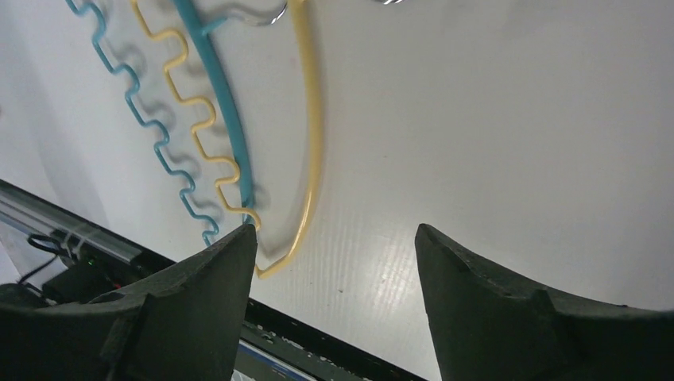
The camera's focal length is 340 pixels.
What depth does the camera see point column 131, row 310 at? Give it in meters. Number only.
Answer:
0.061
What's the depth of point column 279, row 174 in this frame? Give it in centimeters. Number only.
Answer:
27.2
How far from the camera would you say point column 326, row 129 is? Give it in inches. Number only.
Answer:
9.3
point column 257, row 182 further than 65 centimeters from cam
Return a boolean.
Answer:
False
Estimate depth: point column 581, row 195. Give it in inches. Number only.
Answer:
7.4
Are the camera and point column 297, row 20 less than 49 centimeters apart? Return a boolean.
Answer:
True
